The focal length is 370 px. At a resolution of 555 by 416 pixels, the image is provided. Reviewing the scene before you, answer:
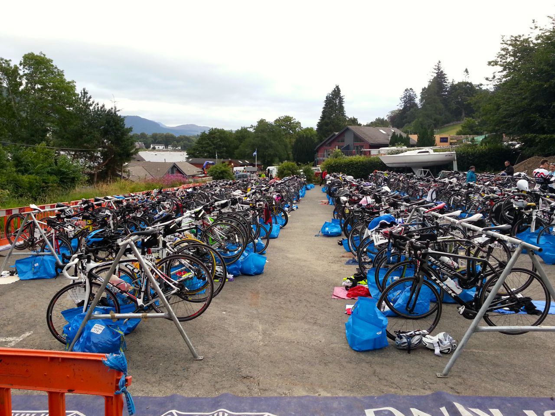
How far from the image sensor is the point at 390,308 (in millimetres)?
3801

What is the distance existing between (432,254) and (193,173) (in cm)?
5344

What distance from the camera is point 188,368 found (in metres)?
3.27

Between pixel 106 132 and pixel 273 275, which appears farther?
pixel 106 132

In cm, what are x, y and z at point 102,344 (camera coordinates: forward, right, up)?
(325, -152, -119)

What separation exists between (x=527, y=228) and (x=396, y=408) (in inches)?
238

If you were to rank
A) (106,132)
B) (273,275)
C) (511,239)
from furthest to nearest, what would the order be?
(106,132), (273,275), (511,239)

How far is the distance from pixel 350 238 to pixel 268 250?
1716mm

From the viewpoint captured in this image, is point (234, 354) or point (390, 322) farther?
point (390, 322)

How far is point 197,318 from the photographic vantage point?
4.31m

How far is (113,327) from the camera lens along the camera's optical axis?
3.49m

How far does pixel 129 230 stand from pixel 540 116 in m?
22.3

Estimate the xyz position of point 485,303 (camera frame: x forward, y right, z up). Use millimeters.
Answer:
(3035, 1691, -776)

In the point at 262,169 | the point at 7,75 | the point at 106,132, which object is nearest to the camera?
the point at 106,132

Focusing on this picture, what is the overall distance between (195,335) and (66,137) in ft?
119

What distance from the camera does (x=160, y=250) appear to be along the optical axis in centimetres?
445

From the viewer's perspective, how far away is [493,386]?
2.93m

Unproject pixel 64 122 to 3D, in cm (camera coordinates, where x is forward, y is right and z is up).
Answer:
(3972, -2263, 905)

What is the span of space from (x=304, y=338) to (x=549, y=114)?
22.6m

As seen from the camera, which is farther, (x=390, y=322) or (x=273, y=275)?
(x=273, y=275)

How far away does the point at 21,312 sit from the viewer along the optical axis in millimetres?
4512

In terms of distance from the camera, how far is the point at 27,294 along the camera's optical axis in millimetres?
5148

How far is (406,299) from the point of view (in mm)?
3934
